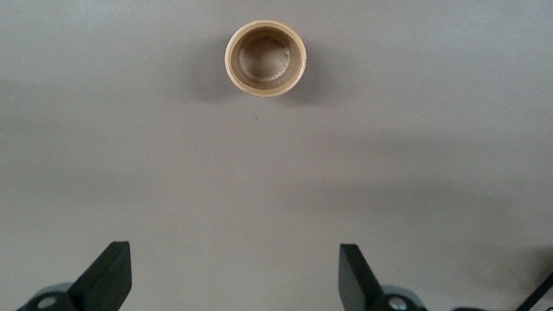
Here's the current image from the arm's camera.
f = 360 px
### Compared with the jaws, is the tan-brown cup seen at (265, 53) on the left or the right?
right

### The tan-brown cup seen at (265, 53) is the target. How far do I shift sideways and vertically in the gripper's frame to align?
right: 0.7in and up: 4.6in

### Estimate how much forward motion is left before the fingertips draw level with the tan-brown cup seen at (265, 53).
13.0in

